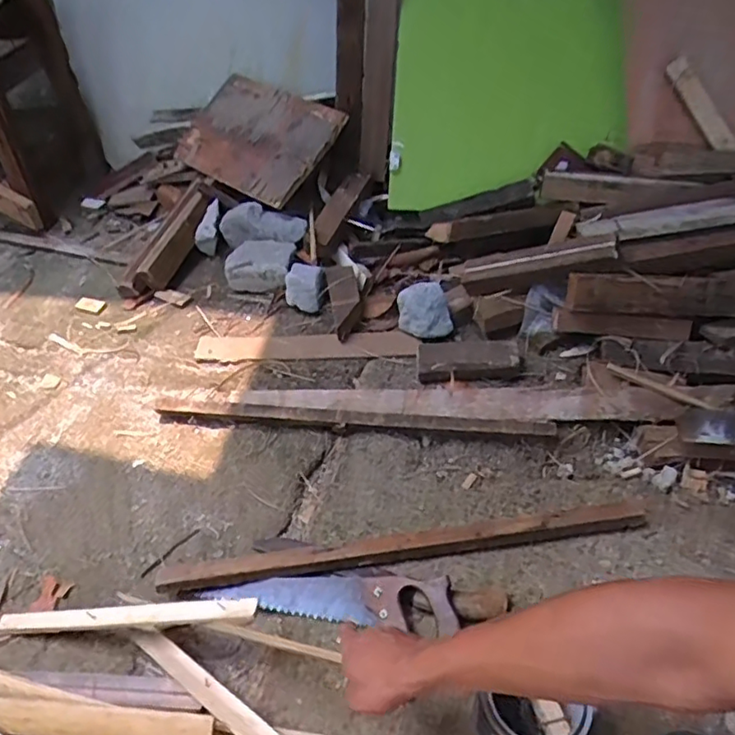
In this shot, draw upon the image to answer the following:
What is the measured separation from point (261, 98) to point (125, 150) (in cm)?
48.1

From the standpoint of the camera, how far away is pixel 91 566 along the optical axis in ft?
2.83

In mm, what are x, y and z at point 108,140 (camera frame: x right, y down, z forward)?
(-661, -579, 1531)

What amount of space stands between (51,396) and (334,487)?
1.826 ft

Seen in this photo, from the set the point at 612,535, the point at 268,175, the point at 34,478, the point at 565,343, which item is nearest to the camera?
the point at 612,535

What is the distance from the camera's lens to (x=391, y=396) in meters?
1.01

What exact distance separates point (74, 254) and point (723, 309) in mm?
1330

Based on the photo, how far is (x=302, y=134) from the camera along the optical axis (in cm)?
122.3

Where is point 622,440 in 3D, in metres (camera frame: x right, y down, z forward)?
(0.419, 0.119, 0.983)

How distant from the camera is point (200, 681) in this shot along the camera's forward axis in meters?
0.71

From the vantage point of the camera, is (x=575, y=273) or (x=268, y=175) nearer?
(x=575, y=273)

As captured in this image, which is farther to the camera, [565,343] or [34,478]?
[565,343]

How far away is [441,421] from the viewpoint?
3.141ft

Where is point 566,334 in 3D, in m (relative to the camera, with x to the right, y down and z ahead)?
(0.358, -0.060, 1.079)

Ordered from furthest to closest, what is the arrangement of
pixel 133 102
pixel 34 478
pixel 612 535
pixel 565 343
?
pixel 133 102, pixel 565 343, pixel 34 478, pixel 612 535

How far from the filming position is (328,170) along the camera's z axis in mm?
1323

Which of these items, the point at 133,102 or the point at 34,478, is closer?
the point at 34,478

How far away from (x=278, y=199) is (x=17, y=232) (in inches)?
26.50

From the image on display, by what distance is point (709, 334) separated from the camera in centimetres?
105.8

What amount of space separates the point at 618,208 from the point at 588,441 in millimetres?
540

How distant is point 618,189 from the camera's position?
1.22 meters

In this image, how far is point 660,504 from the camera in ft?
2.91

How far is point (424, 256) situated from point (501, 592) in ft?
2.17
